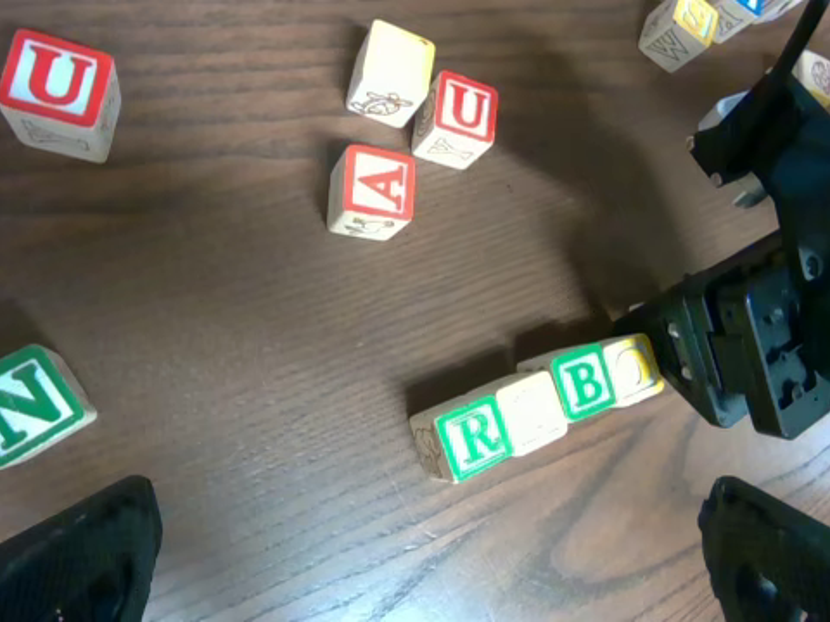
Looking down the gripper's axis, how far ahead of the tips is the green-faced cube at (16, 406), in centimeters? 7.1
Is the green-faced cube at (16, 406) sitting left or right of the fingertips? left
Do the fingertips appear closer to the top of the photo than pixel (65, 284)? no
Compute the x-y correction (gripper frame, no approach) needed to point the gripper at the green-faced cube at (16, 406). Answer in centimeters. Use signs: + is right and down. -12.7, 3.1
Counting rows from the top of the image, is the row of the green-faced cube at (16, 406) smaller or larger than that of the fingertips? smaller
